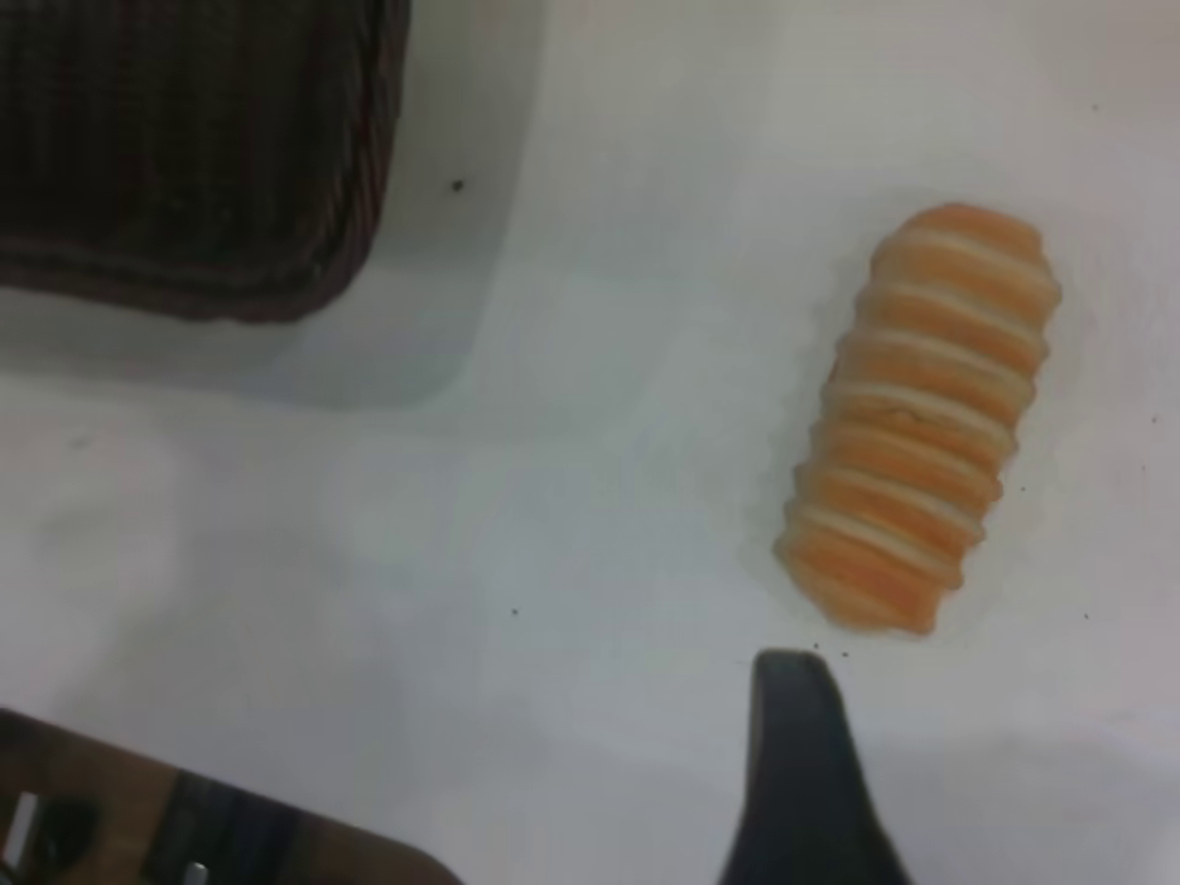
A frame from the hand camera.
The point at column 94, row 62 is 3.8 centimetres above the table.
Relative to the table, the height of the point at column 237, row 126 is 3.3 centimetres.
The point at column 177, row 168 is 3.2 centimetres above the table.
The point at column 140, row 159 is 3.2 centimetres above the table.
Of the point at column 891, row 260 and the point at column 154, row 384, the point at column 891, row 260 is higher.
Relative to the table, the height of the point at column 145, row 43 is 3.8 centimetres.
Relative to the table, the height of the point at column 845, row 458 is 4.1 centimetres.
